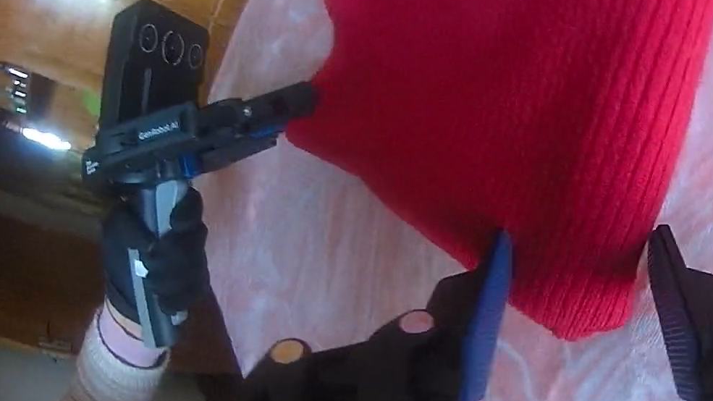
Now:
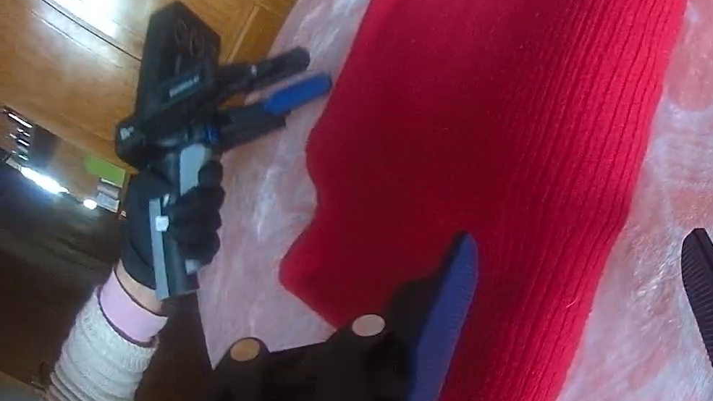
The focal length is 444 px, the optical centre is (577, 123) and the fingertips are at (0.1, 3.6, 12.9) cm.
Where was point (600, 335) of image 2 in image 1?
[707, 121]
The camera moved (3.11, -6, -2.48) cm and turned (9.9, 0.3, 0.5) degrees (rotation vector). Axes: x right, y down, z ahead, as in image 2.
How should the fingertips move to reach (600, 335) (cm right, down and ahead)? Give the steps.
Same point in image 1: (707, 121)
Lens distortion: too large to triangulate
Estimated depth: about 15.5 cm
Right of the camera: about 0.9 cm
Down from the camera: about 8.1 cm
From the fingertips = (right, down, depth) - fingertips = (0.9, 8.1, 15.5) - (0.1, 3.6, 12.9) = (0.8, 4.5, 2.6) cm
Between the fingers? no
